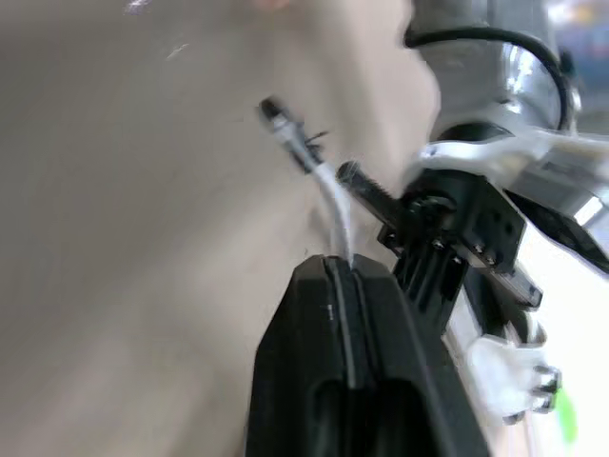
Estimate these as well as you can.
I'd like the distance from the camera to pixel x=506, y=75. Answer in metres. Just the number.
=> 0.182
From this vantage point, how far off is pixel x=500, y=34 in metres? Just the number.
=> 0.174
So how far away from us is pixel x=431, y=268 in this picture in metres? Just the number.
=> 0.149
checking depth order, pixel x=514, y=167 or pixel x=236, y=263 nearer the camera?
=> pixel x=514, y=167
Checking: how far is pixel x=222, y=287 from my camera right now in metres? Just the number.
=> 0.151
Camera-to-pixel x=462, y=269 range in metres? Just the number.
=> 0.151
